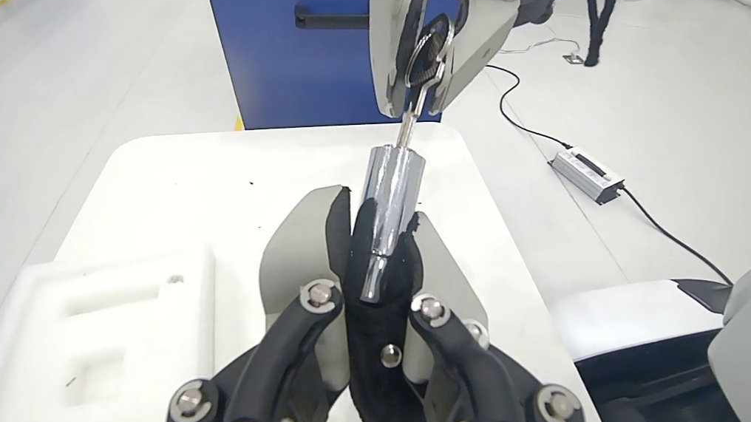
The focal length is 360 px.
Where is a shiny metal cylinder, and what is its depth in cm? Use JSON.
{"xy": [394, 174], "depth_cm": 12.0}
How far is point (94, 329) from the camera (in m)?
0.342
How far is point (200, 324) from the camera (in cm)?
34.6
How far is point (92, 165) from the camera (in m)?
1.430
